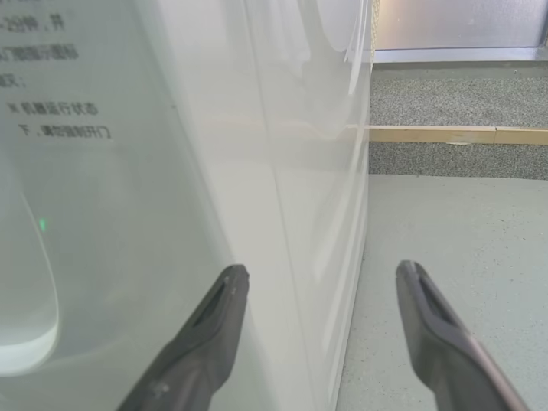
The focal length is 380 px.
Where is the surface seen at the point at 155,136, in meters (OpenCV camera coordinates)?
(-0.030, -0.017, 0.100)

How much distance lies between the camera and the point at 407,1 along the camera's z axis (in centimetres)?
93.9

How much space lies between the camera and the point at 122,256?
0.14 metres

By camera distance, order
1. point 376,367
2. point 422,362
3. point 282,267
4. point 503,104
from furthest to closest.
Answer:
point 503,104 → point 376,367 → point 282,267 → point 422,362

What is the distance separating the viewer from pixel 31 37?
93 millimetres

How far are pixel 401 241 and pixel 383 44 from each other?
61.3 centimetres

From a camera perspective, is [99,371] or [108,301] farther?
[99,371]

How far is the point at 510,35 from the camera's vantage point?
0.92 meters

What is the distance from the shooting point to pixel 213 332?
81 millimetres

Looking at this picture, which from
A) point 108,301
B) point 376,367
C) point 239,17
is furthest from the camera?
point 376,367

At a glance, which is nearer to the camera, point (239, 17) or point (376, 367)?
point (239, 17)

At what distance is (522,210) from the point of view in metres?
0.69

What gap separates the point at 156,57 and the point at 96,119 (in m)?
0.02

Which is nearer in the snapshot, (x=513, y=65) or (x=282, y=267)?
(x=282, y=267)

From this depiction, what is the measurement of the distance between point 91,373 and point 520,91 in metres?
0.99

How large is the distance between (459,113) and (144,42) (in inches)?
32.95

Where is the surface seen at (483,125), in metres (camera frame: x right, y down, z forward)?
(0.433, -0.168, 0.741)

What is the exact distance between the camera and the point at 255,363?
186mm

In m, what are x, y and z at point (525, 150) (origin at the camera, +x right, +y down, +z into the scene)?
(0.525, -0.117, 0.733)

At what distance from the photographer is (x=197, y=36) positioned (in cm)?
10.3

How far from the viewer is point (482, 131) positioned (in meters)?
0.73

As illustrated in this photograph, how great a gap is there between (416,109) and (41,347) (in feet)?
2.64

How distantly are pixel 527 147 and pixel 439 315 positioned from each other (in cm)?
82.9
